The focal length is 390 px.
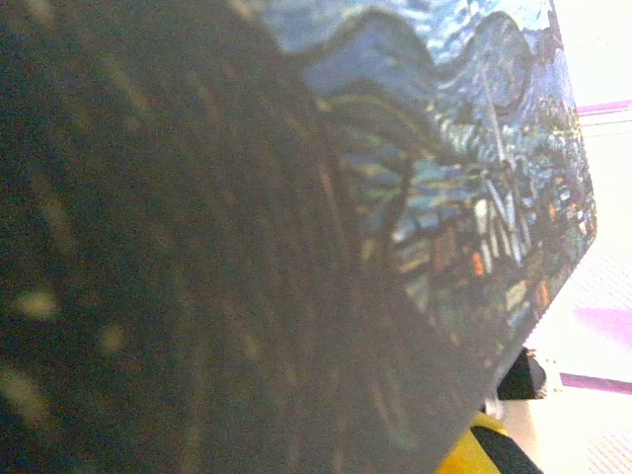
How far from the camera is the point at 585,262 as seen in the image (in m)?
0.599

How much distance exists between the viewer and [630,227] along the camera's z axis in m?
0.588

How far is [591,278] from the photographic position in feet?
1.932

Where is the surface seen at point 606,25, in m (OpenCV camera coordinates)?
(0.362, -0.260, 0.470)

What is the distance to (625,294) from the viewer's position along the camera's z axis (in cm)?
56.7

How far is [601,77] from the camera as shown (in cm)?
55.3

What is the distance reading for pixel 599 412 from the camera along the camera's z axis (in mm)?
538

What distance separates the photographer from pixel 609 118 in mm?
614

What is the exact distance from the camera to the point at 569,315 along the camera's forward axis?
0.586m

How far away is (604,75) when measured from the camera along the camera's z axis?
551mm
